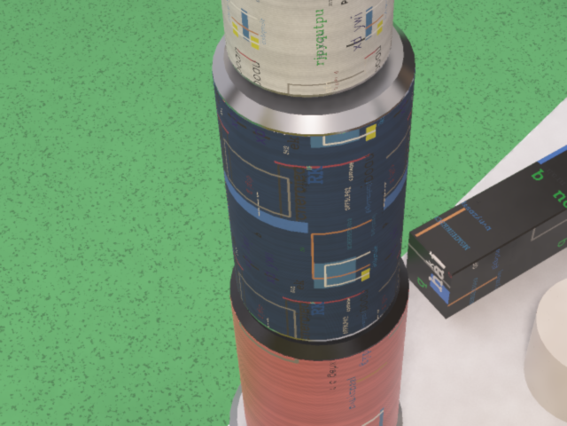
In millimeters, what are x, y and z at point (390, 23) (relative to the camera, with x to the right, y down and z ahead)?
(32, -58, 326)

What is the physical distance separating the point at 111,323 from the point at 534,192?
0.972 m

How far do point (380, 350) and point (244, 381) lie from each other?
0.072 meters

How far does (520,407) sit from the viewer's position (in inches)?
22.04

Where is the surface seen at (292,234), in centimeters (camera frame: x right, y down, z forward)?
(0.3, 0.7, 36.5)

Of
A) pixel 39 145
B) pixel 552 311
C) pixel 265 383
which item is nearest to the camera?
pixel 265 383

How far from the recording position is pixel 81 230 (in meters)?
1.590

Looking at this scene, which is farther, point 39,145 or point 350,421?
point 39,145

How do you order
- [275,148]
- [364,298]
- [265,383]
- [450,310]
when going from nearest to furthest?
[275,148] < [364,298] < [265,383] < [450,310]

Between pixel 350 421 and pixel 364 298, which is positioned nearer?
pixel 364 298

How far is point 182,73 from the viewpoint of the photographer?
1.804 metres

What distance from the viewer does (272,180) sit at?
0.347 meters

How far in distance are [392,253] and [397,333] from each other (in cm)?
5.1

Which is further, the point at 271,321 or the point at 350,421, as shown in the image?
the point at 350,421

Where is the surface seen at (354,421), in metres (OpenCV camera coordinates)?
(0.031, 0.089, 0.460)

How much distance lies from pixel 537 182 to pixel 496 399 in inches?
4.99

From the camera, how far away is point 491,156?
165.6 cm

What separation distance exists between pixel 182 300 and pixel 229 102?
118.2cm

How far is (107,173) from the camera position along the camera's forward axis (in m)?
1.662

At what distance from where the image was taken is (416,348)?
0.586 m

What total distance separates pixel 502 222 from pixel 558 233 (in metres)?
0.041

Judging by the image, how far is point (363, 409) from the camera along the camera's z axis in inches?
17.94

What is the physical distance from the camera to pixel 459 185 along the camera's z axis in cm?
162.0
